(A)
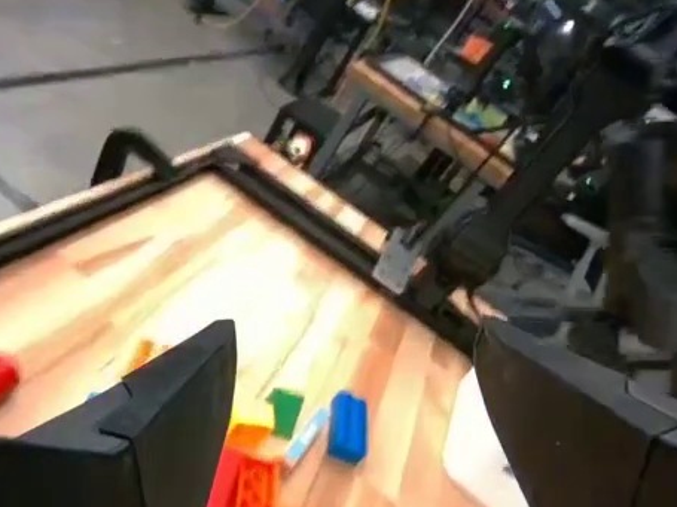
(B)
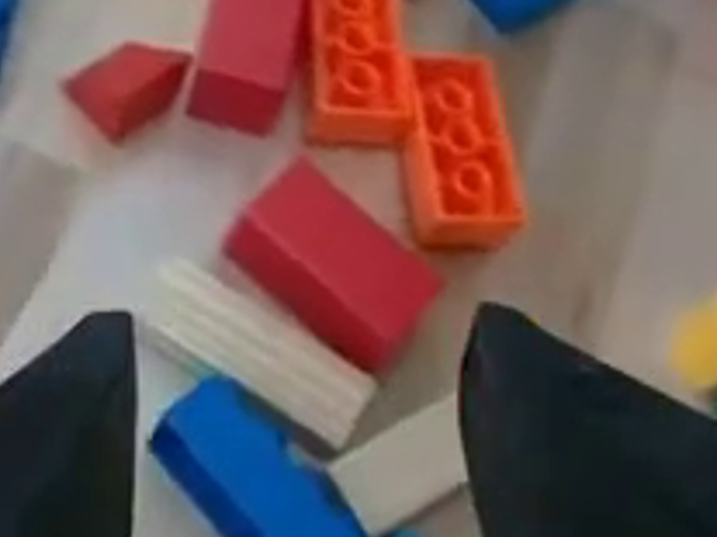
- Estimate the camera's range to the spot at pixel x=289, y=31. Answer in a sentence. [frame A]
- The camera sees the spot at pixel x=289, y=31 at a depth of 5.04 meters.
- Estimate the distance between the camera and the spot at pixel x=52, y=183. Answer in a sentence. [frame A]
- The range from the camera to the spot at pixel x=52, y=183 is 1.80 meters.
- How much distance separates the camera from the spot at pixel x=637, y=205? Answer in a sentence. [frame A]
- The distance between the camera and the spot at pixel x=637, y=205 comes out to 0.32 meters.
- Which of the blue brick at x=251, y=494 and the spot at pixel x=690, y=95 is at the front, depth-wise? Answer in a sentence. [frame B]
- Of the spot at pixel x=690, y=95 and the blue brick at x=251, y=494, the one nearer the lens is the blue brick at x=251, y=494.
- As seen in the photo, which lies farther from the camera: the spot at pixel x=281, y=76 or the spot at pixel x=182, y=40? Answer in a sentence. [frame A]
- Checking the spot at pixel x=281, y=76 against the spot at pixel x=182, y=40, the farther from the camera turns out to be the spot at pixel x=281, y=76.
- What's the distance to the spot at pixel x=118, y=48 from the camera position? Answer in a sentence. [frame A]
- Measured from the camera, the spot at pixel x=118, y=48 is 3.07 meters away.
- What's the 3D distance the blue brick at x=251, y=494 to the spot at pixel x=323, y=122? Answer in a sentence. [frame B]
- In the real scene, the blue brick at x=251, y=494 and the spot at pixel x=323, y=122 are separated by 0.13 meters, point to point.
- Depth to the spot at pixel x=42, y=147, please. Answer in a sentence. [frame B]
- The spot at pixel x=42, y=147 appears at a camera distance of 0.36 meters.
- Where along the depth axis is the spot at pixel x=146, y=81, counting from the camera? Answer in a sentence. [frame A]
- From where the picture was taken, the spot at pixel x=146, y=81 is about 2.95 meters away.
